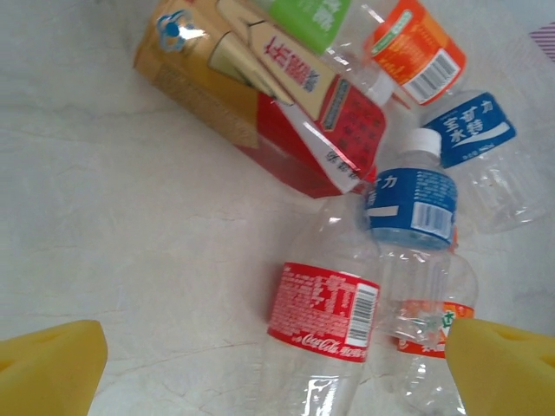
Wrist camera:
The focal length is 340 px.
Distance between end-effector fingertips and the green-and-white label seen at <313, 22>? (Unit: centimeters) approximately 17.7 cm
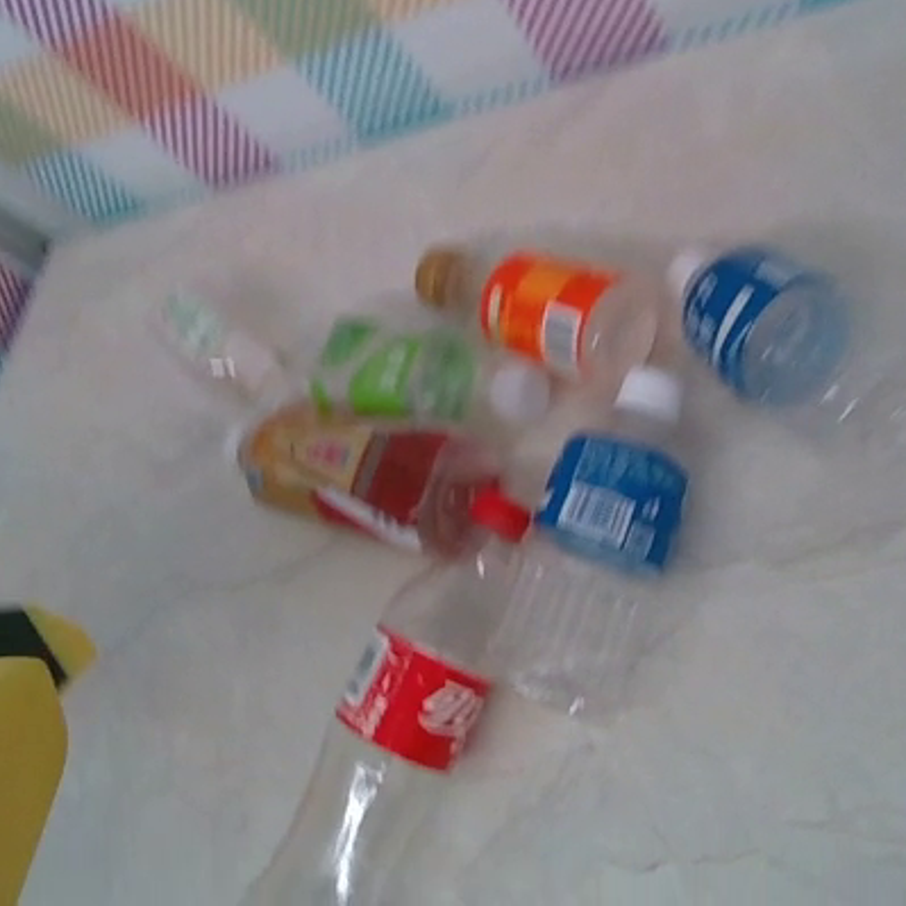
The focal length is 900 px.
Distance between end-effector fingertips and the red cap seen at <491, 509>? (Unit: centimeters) approximately 34.3 cm
